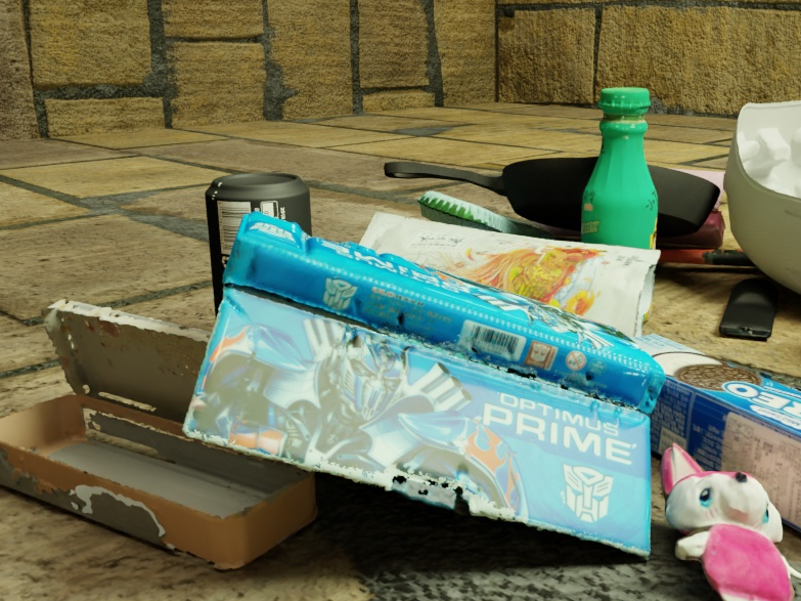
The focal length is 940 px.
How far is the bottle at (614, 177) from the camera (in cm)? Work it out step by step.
Opposite edges: (618, 86), (618, 246)
Real size ≈ 14.4 cm
Size in pixels = 246 − 86 = 160 px
Depth = focal length × real size ÷ size in pixels = 940 × 14.4 ÷ 160 = 84.6 cm
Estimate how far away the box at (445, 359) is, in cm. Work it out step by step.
Opposite edges: (214, 323), (649, 444)
Real size ≈ 23.9 cm
Size in pixels = √((649 − 214)² + (444 − 323)²) = 452 px
Depth = focal length × real size ÷ size in pixels = 940 × 23.9 ÷ 452 = 49.7 cm
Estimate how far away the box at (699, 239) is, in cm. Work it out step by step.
Opposite edges: (535, 224), (727, 224)
Real size ≈ 23.6 cm
Size in pixels = 727 − 535 = 192 px
Depth = focal length × real size ÷ size in pixels = 940 × 23.6 ÷ 192 = 115.5 cm
